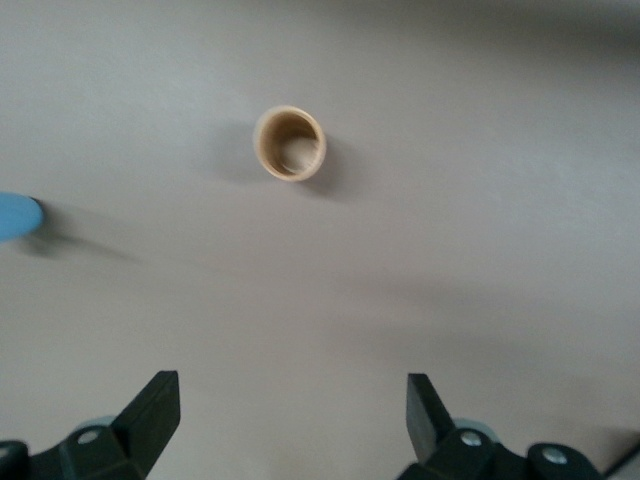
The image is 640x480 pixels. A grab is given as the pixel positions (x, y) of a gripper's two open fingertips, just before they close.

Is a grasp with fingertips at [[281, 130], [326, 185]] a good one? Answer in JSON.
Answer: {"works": false, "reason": "finger_hits_object"}

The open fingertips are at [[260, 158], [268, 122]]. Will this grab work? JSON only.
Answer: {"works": false, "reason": "too_narrow"}

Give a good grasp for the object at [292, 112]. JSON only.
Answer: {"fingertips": [[259, 164], [304, 107]]}

